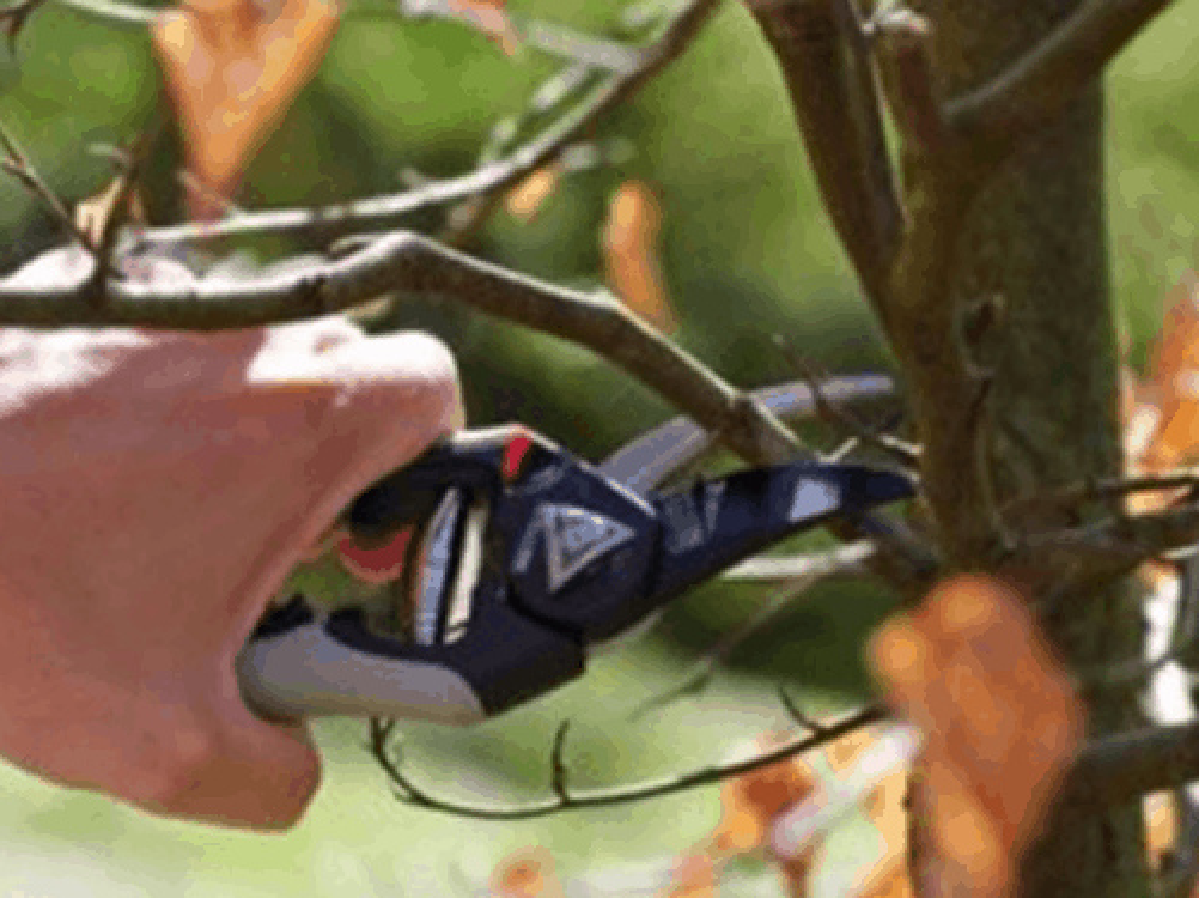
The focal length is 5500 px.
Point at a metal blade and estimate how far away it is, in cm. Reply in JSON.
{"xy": [695, 439], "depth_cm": 104.8}
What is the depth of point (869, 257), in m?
0.964
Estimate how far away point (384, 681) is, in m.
0.982
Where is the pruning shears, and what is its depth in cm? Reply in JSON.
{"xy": [539, 563], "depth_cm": 97.7}
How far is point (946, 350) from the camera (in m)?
0.958
